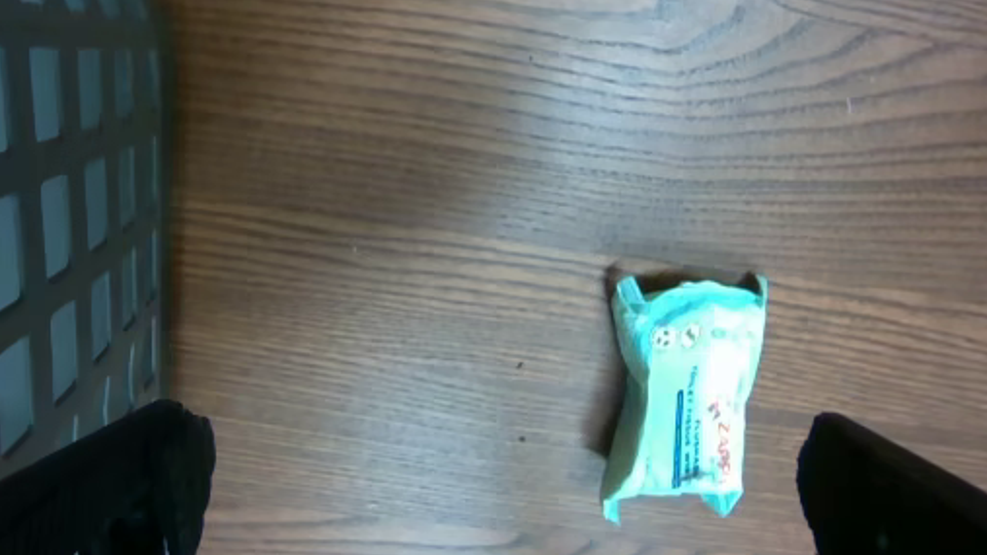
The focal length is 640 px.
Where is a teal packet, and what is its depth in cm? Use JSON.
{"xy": [688, 328], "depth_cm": 28.5}
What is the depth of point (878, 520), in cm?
7.7
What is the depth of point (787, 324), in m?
0.315
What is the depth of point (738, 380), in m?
0.300
